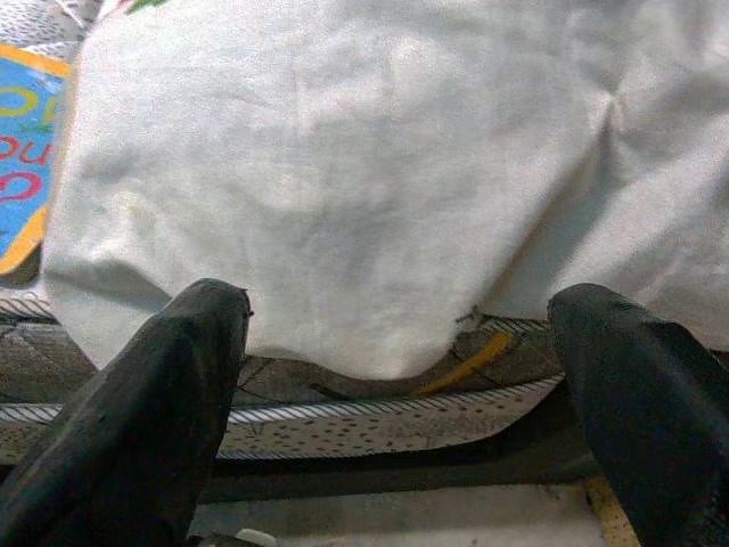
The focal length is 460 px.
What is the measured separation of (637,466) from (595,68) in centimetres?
15.6

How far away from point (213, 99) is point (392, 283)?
4.14 inches

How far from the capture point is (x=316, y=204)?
0.616 ft

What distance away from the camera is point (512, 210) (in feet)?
0.615

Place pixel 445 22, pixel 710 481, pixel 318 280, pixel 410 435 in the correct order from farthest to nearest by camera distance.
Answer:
1. pixel 410 435
2. pixel 318 280
3. pixel 445 22
4. pixel 710 481

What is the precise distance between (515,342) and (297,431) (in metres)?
0.169

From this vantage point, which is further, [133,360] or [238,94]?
[238,94]

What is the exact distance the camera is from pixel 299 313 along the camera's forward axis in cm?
20.6

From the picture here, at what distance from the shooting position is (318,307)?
20.6 cm

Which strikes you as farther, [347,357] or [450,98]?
[347,357]

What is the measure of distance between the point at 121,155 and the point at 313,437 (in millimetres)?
247

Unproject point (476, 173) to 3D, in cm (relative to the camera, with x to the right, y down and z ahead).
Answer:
(4.3, -3.8, 18.3)

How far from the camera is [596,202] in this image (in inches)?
7.69

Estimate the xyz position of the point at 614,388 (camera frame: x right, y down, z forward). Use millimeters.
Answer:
(42, 20, 79)

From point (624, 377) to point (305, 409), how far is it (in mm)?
243

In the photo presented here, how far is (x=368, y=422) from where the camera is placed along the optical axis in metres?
0.346

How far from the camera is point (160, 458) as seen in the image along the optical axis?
0.063 meters

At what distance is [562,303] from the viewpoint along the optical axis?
10.1cm

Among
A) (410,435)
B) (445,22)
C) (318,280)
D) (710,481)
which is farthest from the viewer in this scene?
(410,435)

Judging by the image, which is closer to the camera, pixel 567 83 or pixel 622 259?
pixel 567 83

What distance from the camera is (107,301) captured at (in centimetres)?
22.4

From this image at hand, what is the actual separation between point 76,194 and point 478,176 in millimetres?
174

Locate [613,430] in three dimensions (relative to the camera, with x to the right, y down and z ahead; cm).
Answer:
(4.2, 2.7, 7.9)
